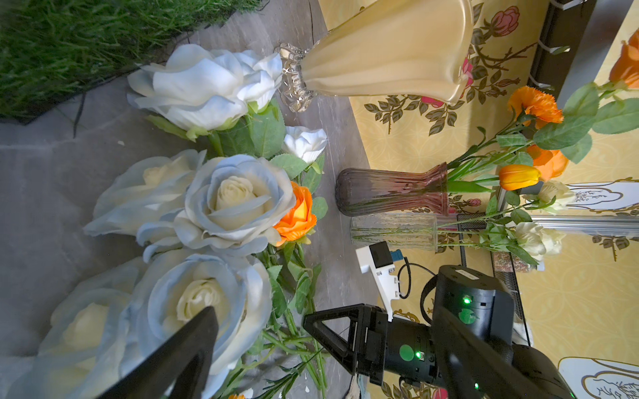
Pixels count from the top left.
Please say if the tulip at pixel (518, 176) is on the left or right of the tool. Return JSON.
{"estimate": "right"}
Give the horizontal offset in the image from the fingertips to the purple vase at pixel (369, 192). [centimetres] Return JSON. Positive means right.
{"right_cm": 10.1}
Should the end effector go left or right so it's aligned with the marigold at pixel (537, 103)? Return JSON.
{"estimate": "right"}
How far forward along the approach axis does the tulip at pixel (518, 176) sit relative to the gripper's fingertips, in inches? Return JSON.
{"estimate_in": 9.0}
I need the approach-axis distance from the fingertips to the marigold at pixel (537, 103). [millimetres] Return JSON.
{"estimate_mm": 257}
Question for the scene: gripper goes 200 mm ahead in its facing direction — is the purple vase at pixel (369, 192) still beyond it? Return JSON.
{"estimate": true}
